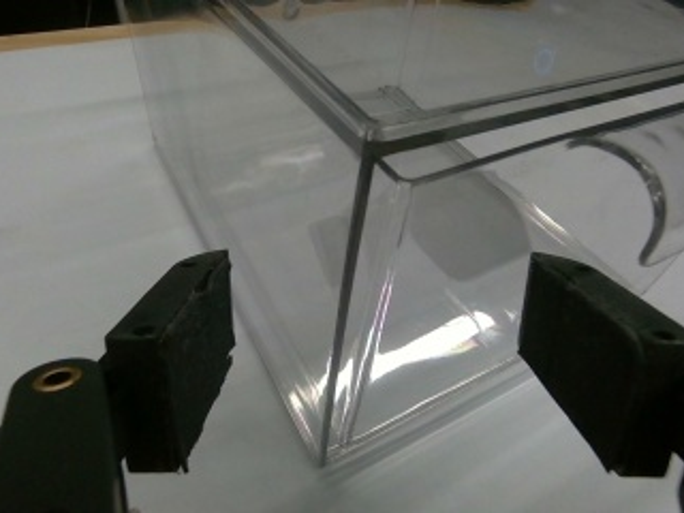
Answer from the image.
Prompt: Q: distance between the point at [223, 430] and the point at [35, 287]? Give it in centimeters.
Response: Approximately 9.5 centimeters.

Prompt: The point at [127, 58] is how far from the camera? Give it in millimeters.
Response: Approximately 302 millimeters.

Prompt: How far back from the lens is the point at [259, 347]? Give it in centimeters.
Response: Approximately 16.2 centimeters.

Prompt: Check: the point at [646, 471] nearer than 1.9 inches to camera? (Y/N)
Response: N.

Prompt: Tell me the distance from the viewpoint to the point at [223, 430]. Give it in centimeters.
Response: Approximately 14.4 centimeters.

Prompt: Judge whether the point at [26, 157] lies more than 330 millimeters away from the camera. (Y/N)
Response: N.

